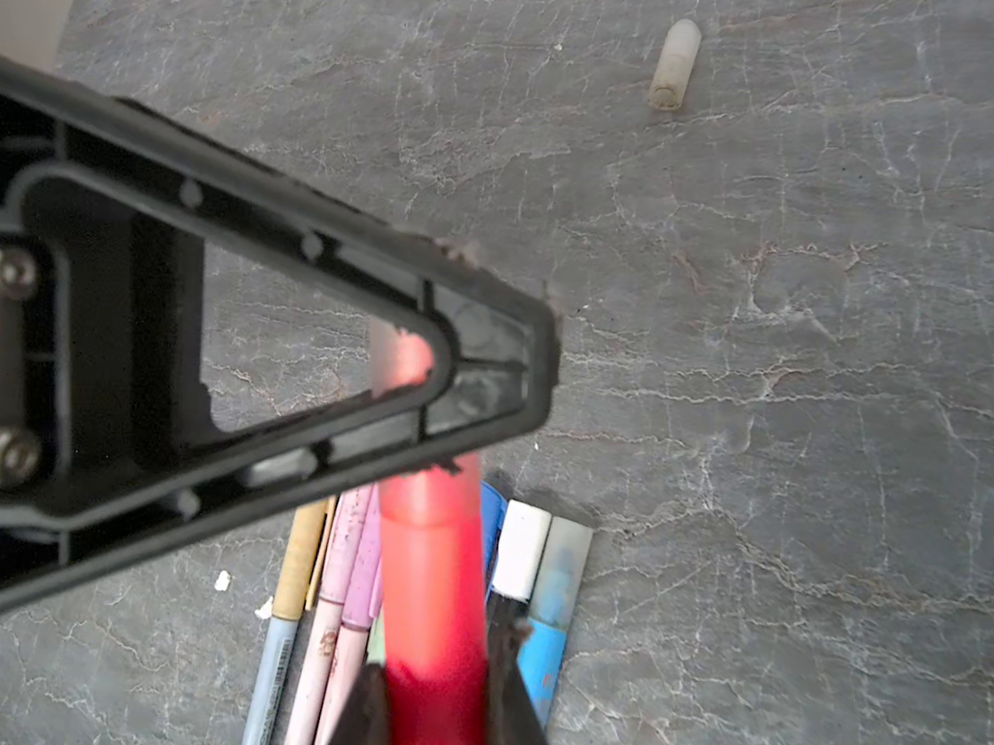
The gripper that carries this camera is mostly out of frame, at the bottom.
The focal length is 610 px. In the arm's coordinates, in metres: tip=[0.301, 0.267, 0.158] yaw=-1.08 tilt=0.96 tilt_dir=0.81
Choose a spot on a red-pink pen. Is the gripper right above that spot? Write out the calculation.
Red-pink pen: at (433, 581)
Going straight down, the gripper lands at: (431, 704)
Error right in the picture ≈ 0.008 m
Error up in the picture ≈ 0.015 m
Picture right, in the arm's axes = (cos(yaw), sin(yaw)) = (cos(-1.08), sin(-1.08)) = (0.471, -0.882)
Picture up, in the arm's axes = (-sin(yaw), cos(yaw)) = (0.882, 0.471)
Move = error right × picture right + error up × picture up = 0.008 × (0.471, -0.882) + 0.015 × (0.882, 0.471) = (0.017, 0.000) m
Goal = tip + move = (0.301, 0.267) + (0.017, 0.000) = (0.318, 0.267) m
Length of the move = √(0.017² + 0.000²) = 0.017 m
Lined up (within 0.02 m)? 0.017 < 0.02, so yes
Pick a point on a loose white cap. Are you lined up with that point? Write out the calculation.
Loose white cap: at (675, 65)
Going straight down, the gripper lands at: (431, 704)
Error right in the picture ≈ 0.061 m
Error up in the picture ≈ 0.231 m
Picture right, in the arm's axes = (cos(yaw), sin(yaw)) = (cos(-1.08), sin(-1.08)) = (0.471, -0.882)
Picture up, in the arm's axes = (-sin(yaw), cos(yaw)) = (0.882, 0.471)
Move = error right × picture right + error up × picture up = 0.061 × (0.471, -0.882) + 0.231 × (0.882, 0.471) = (0.232, 0.055) m
Goal = tip + move = (0.301, 0.267) + (0.232, 0.055) = (0.533, 0.322) m
Length of the move = √(0.232² + 0.055²) = 0.238 m
Lined up (within 0.02 m)? 0.238 ≥ 0.02, so no
